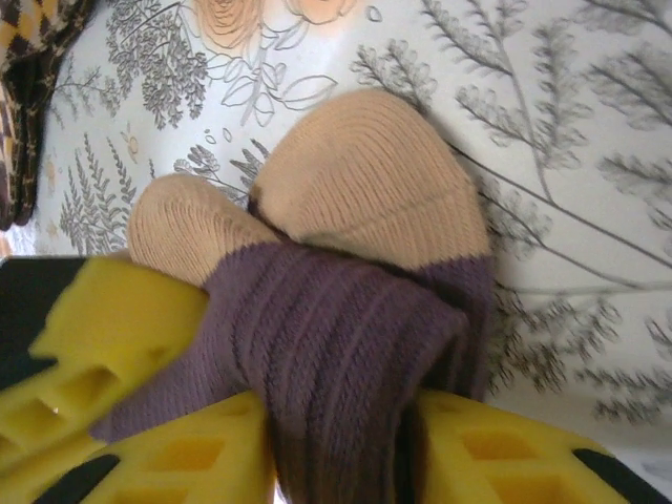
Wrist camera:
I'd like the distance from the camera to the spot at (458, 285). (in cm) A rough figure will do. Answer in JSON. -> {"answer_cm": 8}
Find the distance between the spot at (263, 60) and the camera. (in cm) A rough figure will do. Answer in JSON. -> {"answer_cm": 12}
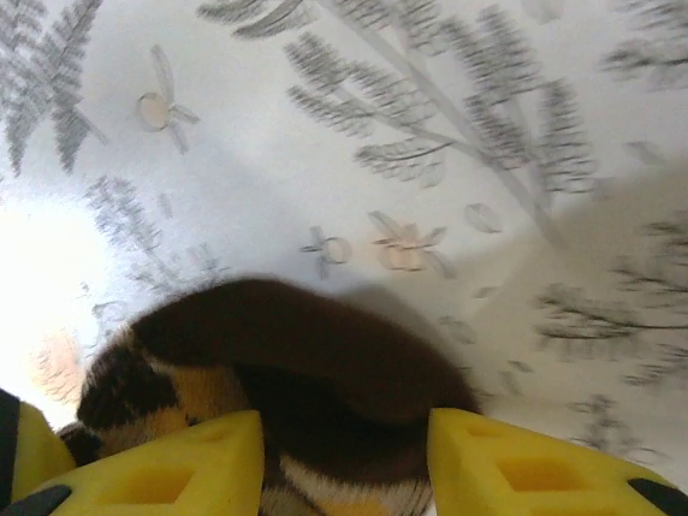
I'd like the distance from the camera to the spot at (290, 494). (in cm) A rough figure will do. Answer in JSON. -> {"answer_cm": 11}
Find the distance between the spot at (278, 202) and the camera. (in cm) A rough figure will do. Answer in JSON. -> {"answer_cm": 10}
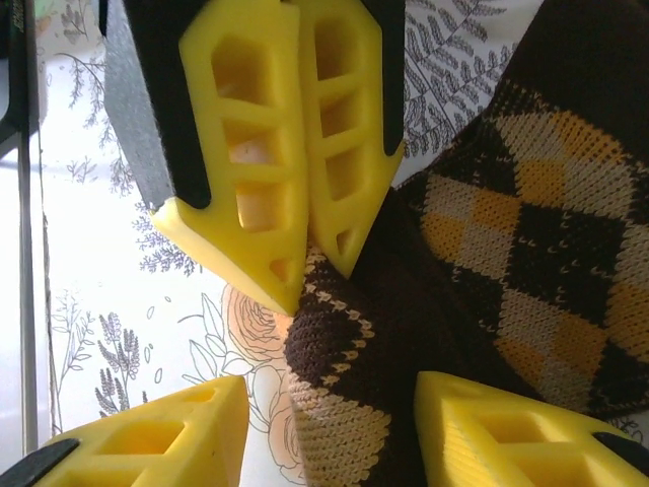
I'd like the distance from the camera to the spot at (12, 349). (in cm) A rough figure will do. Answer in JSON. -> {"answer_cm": 19}
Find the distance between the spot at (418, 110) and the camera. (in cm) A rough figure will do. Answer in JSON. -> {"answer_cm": 13}
